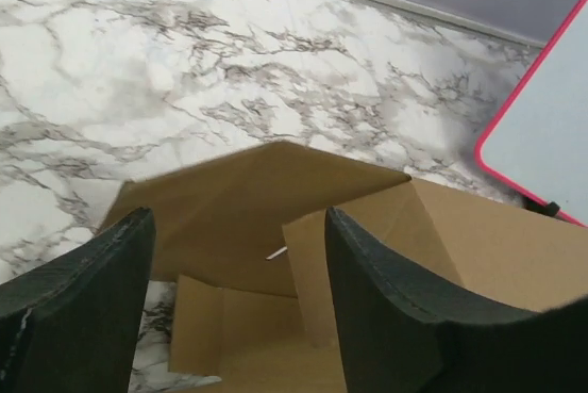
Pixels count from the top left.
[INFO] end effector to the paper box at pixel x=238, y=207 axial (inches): 1.4
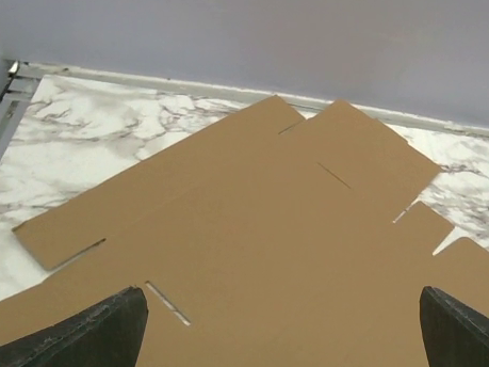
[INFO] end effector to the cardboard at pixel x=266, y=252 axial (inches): 8.6
